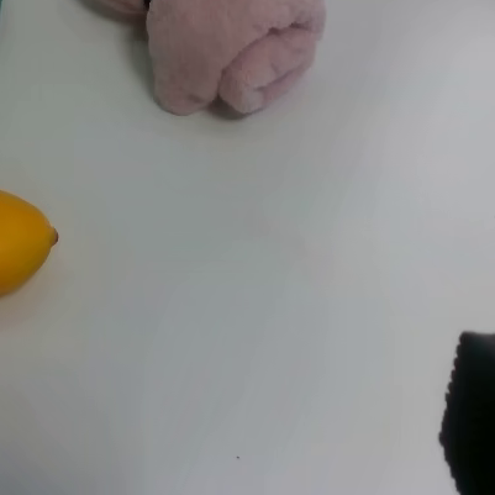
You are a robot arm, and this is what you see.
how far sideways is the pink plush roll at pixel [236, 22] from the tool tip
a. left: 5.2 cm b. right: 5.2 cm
b

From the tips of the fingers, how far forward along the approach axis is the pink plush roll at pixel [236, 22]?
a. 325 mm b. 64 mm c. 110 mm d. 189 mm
a

